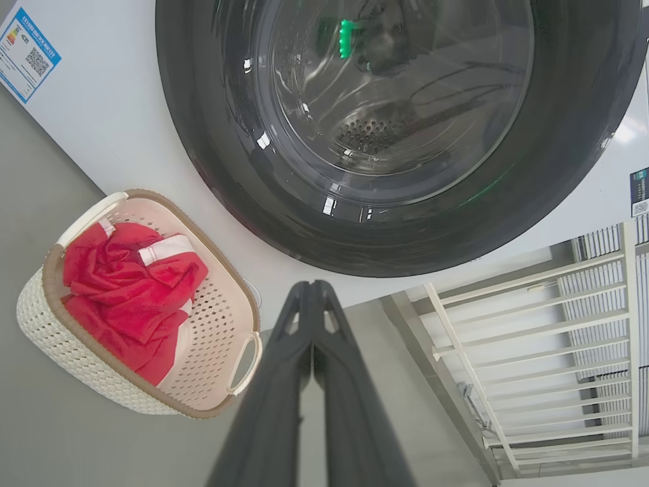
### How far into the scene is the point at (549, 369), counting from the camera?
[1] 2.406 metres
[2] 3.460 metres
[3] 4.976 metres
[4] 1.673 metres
4

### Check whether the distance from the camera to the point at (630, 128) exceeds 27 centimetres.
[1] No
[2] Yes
2

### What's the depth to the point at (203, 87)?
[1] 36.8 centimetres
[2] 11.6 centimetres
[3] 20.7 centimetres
1

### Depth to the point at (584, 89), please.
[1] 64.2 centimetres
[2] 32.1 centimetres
2

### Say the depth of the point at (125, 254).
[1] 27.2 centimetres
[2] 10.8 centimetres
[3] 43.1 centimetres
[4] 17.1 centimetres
3

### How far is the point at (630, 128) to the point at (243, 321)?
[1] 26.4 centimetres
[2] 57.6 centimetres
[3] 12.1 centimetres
2

